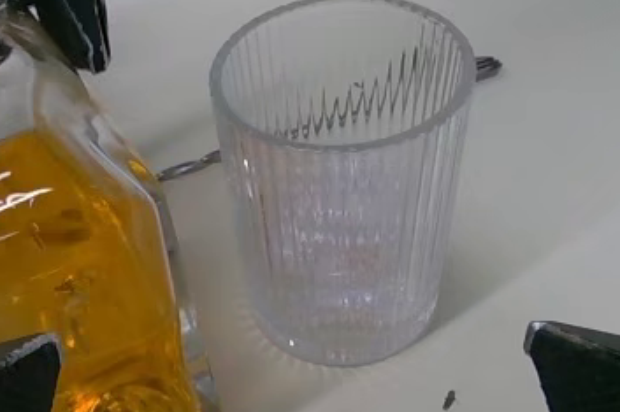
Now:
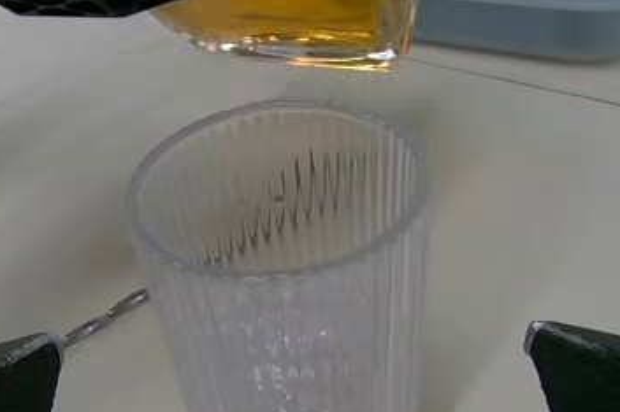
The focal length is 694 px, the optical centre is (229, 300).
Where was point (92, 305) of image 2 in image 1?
[193, 154]
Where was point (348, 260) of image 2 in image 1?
[387, 151]
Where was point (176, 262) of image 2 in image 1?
[250, 126]
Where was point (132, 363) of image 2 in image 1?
[216, 210]
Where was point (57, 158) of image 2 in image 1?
[190, 10]
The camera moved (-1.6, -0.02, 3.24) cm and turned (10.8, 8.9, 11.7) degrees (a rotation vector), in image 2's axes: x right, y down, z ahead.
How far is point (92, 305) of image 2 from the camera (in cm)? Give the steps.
Same point in image 1: (193, 154)
Lens distortion: small
Corrected for the turn = (193, 154) rotated by (-10.8, -8.9, -11.7) degrees = (70, 306)
Shift in x = 70 − 92 = -22 px
Pixels from centre = 70 − 229 = -159 px
Depth = (focal length × move right − pixels from centre × move ahead) ÷ shift = (694 × (-1.6) − (-159) × 3.24) ÷ (-22) = (-1110.4 − (-515.16)) ÷ (-22) = -595.24 ÷ (-22) = 27.1 cm
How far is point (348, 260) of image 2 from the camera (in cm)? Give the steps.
Same point in image 1: (387, 151)
Lens distortion: small
Corrected for the turn = (387, 151) rotated by (-10.8, -8.9, -11.7) degrees = (256, 268)
Shift in x = 256 − 348 = -92 px
Pixels from centre = 256 − 229 = 27 px
Depth = (focal length × move right − pixels from centre × move ahead) ÷ shift = (694 × (-1.6) − 27 × 3.24) ÷ (-92) = (-1110.4 − 87.48) ÷ (-92) = -1197.88 ÷ (-92) = 13.0 cm
